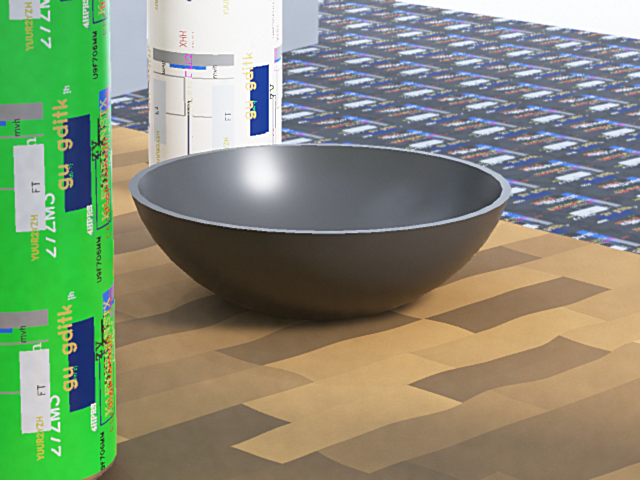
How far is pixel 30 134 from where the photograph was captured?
0.499 meters

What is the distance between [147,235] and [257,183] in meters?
0.056

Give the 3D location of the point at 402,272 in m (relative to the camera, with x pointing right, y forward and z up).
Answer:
(0.026, 0.652, -0.010)

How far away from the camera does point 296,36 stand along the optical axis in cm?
579.6

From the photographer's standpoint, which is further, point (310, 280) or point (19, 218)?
point (310, 280)

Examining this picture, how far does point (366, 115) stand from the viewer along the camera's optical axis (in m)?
4.933

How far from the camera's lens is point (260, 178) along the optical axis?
0.748 metres

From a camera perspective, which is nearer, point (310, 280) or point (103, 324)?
point (103, 324)

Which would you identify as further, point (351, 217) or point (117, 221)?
point (117, 221)

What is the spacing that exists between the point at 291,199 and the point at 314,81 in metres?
4.609

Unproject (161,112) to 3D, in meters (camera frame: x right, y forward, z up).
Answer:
(-0.062, 0.820, 0.050)

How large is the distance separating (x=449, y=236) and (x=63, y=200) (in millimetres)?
178

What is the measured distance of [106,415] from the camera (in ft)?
1.752

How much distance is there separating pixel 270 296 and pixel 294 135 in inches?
159.81

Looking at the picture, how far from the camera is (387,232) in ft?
2.093

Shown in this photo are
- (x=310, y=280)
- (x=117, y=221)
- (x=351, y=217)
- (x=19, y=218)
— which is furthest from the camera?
(x=117, y=221)

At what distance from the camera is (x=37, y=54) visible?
1.623ft

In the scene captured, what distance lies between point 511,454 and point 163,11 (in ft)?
1.007

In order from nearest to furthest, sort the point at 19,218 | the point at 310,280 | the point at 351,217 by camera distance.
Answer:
the point at 19,218
the point at 310,280
the point at 351,217

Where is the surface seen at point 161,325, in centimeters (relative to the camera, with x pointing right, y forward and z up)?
(-5.1, 67.1, -2.7)

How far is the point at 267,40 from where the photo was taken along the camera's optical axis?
81.4 centimetres

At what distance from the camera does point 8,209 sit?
1.646 ft
